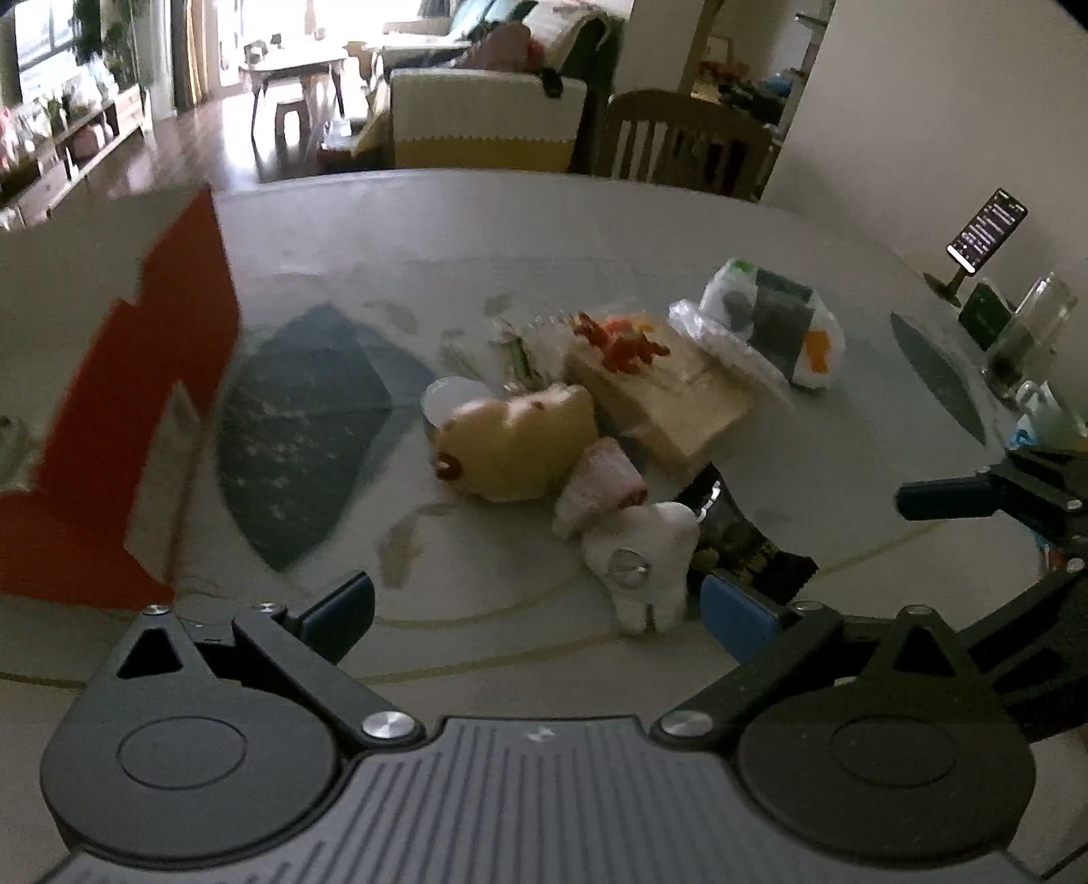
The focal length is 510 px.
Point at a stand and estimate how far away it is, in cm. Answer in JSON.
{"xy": [959, 278], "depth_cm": 56.7}
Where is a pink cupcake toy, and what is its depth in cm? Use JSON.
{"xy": [602, 487], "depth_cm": 21.6}
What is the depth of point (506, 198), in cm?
44.8
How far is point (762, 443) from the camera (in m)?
0.303
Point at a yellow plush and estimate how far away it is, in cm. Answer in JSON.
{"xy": [517, 443], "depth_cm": 22.0}
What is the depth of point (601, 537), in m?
0.221
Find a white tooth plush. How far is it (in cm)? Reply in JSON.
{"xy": [643, 565], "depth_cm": 20.6}
